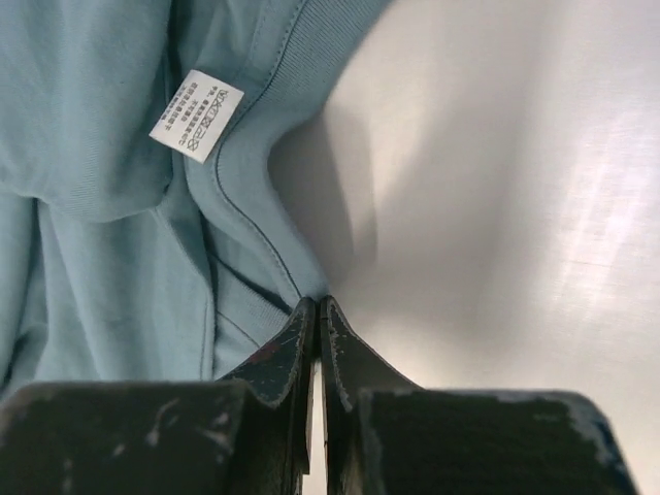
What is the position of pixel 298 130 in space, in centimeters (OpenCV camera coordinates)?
(-1.0, -3.9, 13.2)

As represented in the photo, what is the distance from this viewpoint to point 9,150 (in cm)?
14.8

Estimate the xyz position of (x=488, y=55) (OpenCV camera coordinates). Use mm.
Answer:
(40, -49, 101)

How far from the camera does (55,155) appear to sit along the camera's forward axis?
14.3 centimetres

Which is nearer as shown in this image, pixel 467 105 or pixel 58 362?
pixel 467 105

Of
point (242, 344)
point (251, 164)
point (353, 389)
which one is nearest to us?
point (353, 389)

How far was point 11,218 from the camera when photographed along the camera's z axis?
188mm

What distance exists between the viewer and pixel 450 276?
13.0 cm

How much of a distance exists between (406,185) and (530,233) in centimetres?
3.8

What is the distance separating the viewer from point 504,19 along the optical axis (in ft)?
0.318

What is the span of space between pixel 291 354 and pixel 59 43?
0.421 ft

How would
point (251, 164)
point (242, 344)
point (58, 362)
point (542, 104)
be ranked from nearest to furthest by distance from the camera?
1. point (542, 104)
2. point (251, 164)
3. point (242, 344)
4. point (58, 362)

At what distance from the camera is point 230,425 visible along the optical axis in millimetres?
32

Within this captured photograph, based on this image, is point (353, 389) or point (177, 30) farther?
point (177, 30)

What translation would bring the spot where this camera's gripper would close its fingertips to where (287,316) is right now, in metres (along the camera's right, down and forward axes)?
(-0.012, 0.004, 0.002)

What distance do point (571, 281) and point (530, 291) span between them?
1.1cm

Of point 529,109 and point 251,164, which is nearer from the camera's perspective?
point 529,109

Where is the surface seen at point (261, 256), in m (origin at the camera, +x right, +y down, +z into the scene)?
(-0.024, 0.002, 0.145)

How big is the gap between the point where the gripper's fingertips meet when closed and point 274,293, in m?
0.018

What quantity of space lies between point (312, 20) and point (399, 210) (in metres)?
0.061

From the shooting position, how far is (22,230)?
7.58 inches

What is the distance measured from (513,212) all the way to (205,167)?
9.7cm

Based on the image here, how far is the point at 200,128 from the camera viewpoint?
0.129m

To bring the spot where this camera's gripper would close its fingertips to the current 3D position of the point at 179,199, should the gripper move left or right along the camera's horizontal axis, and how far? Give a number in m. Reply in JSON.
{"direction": "left", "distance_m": 0.053}

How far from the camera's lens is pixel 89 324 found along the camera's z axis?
7.21 inches

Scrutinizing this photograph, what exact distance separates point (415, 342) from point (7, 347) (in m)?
0.221

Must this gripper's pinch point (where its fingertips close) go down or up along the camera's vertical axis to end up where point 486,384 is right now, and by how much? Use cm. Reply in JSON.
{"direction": "down", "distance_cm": 2.7}
